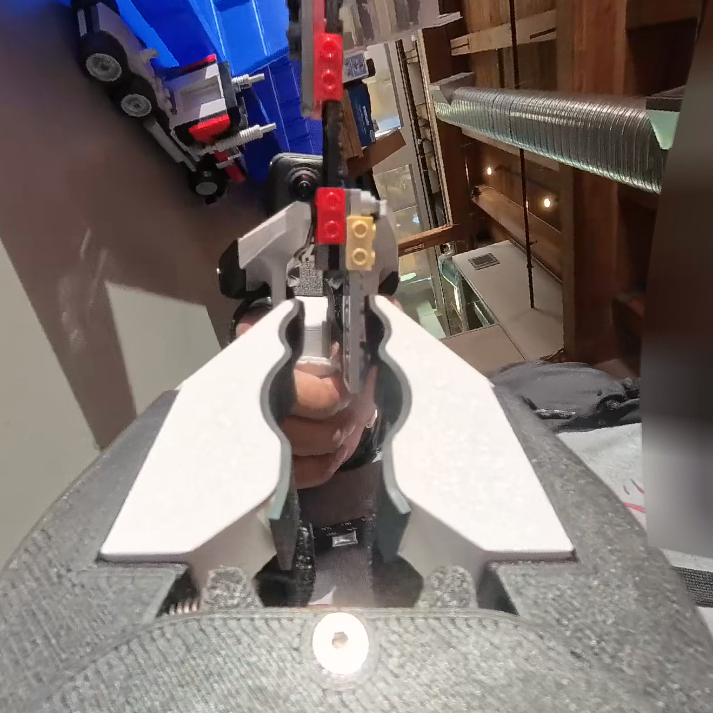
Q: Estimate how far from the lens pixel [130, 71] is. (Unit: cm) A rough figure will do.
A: That's 21 centimetres.
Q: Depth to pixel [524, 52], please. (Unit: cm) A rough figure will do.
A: Around 488 centimetres.
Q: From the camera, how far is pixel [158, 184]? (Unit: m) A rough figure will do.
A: Maybe 0.25 metres.
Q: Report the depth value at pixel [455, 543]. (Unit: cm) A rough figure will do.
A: I'd say 7 centimetres.
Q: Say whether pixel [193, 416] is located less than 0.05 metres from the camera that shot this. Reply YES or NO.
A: NO
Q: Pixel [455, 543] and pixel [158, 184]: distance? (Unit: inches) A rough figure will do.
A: Roughly 10 inches.
